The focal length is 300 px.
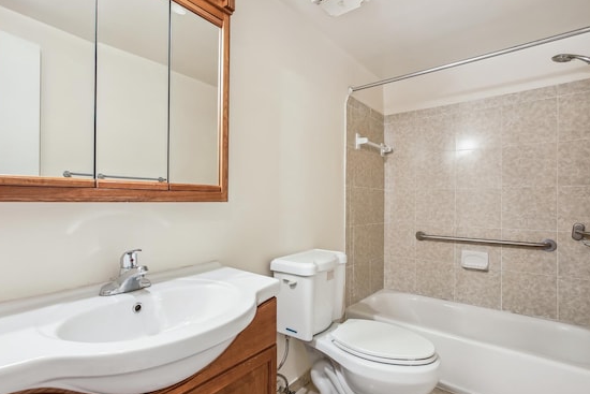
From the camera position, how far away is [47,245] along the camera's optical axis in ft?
2.76

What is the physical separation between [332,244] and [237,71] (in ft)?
4.08

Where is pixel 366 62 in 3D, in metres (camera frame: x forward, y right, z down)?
(2.48, 0.57, -1.08)

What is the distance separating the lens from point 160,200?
1051mm

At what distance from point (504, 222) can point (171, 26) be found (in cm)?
241

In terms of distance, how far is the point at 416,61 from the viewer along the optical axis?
98.9 inches

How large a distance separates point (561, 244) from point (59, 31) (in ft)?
9.21

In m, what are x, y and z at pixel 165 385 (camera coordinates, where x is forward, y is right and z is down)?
(0.67, -0.30, 0.43)

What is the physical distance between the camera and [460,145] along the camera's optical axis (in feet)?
7.94

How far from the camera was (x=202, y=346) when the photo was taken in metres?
0.67

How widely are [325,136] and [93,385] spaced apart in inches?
69.0

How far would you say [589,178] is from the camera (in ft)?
6.49

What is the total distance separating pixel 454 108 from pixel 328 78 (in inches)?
42.9

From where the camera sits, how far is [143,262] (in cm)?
106

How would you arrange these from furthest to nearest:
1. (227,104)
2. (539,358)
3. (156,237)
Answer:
(539,358) → (227,104) → (156,237)

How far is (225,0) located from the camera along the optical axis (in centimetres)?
125

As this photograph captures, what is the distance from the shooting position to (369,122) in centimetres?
254

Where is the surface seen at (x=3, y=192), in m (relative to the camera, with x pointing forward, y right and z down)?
(0.71, -0.73, -0.01)

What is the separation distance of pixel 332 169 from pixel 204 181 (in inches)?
42.1

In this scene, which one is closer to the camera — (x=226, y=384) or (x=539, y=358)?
(x=226, y=384)

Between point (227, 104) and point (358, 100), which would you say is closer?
point (227, 104)

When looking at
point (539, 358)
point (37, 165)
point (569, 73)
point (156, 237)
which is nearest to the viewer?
point (37, 165)

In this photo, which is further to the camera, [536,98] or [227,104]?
[536,98]
